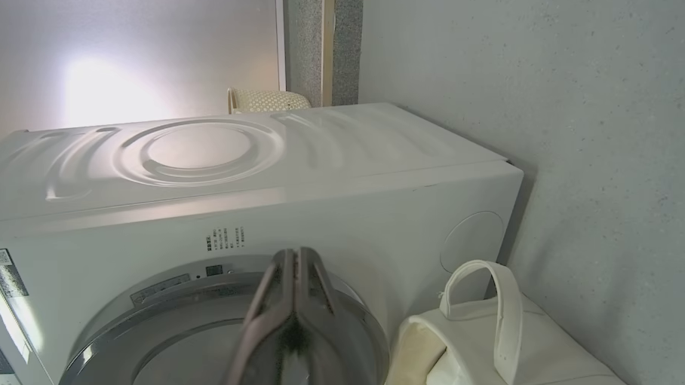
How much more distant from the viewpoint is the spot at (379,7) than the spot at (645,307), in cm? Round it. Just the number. 52
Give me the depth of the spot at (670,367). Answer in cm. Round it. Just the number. 43
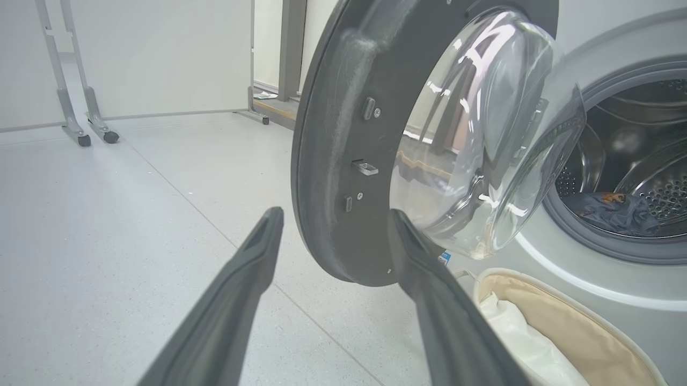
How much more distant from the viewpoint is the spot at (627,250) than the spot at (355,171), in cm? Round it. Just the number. 24
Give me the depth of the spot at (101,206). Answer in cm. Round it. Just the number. 91
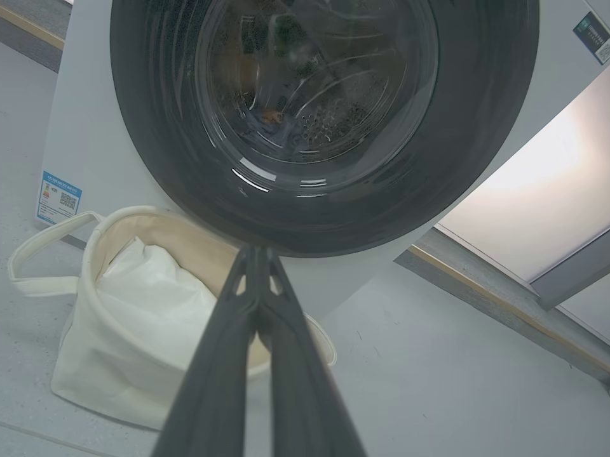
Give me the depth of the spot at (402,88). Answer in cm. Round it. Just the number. 42
